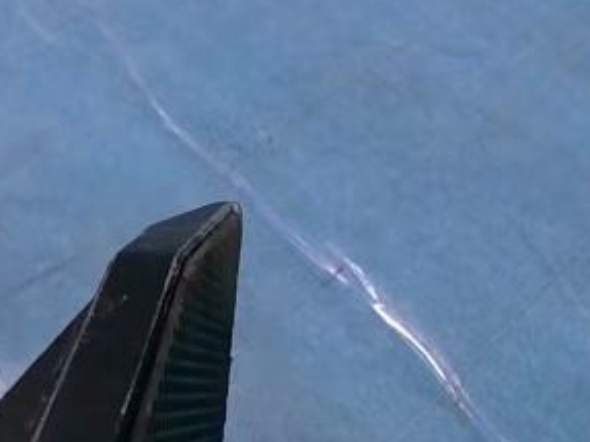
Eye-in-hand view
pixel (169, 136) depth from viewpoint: 20.7 centimetres.
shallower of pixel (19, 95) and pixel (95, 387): Pixel (95, 387).
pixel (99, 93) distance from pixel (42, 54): 2.6 centimetres.
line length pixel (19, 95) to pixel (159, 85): 3.7 centimetres.
